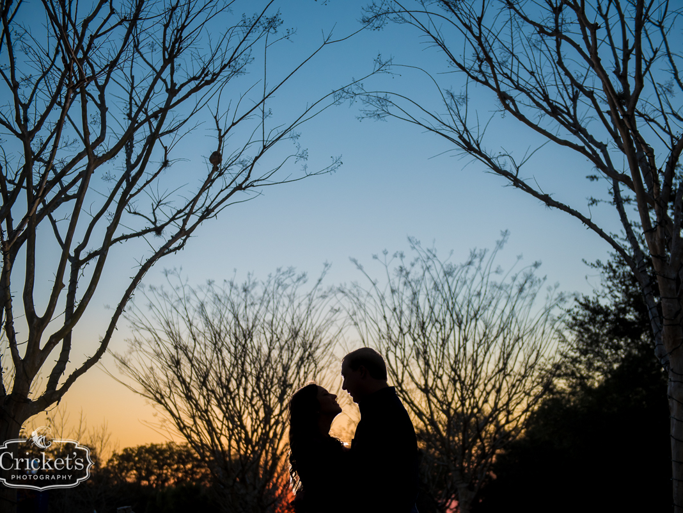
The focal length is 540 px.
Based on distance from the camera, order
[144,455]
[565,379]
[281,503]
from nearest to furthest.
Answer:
1. [281,503]
2. [565,379]
3. [144,455]

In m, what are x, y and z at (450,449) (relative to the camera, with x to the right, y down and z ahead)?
(1.53, 2.71, 7.55)

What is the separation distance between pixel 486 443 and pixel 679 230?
5460 millimetres

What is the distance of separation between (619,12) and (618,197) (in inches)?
61.0

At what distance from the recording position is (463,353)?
7.79 meters

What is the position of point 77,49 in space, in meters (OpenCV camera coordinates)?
(-1.62, -1.27, 3.33)

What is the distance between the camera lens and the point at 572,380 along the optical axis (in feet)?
51.4

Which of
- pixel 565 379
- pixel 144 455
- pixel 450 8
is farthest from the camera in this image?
pixel 144 455

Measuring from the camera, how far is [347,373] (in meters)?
2.40

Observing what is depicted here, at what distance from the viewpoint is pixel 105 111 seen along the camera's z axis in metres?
3.77

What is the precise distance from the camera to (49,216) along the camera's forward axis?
3770mm

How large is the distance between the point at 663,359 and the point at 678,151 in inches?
60.4

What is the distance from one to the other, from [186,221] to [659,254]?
3.32 meters

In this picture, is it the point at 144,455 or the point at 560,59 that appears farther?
the point at 144,455

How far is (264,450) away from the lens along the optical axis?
9.15 m

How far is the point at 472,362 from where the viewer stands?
778 centimetres

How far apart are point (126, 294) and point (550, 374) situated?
22.8 feet

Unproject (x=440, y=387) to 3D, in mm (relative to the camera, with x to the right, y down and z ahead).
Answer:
(1448, 1899, 7822)

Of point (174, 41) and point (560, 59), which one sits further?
point (560, 59)

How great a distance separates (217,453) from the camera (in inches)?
341

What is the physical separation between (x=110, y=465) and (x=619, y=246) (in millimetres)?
22410

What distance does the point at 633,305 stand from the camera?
13279 millimetres

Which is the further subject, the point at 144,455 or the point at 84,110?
the point at 144,455
